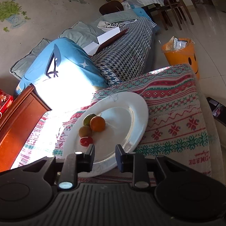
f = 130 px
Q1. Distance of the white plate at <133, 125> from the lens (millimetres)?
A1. 213 millimetres

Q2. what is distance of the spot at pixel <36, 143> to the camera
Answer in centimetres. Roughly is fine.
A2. 40 centimetres

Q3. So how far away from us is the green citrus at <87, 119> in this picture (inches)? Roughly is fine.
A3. 11 inches

